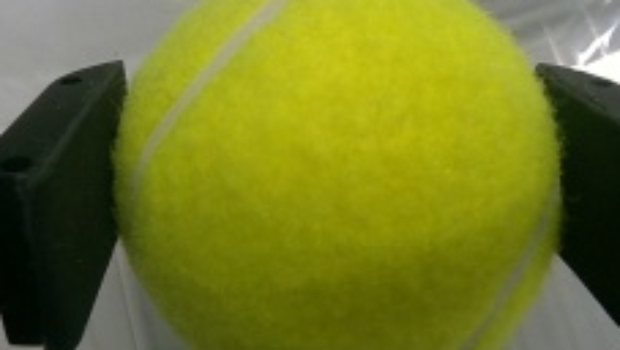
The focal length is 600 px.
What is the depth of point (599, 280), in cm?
9.0
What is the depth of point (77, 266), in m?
0.084
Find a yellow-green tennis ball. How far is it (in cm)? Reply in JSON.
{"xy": [334, 154], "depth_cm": 7.8}
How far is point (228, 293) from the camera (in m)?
0.083
